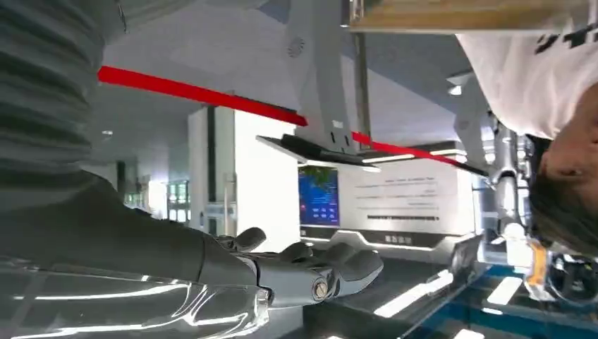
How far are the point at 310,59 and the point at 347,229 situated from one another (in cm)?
730.7

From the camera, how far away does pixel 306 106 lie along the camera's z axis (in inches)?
50.08

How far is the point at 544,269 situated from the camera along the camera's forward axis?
58.18 inches

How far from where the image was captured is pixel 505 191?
1511 millimetres

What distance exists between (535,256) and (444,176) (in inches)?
230.50

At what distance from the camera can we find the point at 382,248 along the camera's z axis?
7594 mm

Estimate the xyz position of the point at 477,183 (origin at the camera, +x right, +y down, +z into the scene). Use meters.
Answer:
(4.039, 0.279, 6.871)

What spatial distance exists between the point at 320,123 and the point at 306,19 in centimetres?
45.3

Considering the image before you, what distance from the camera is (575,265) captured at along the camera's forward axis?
1473 millimetres

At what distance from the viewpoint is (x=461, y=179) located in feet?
22.363

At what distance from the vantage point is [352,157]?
1272 millimetres

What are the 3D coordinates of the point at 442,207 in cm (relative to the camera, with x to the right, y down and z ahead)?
(325.4, 81.0, 691.8)

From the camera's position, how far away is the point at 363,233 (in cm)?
791.7

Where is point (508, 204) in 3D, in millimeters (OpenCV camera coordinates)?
(1037, 163, 1504)

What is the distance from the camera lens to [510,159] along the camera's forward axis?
4.895ft
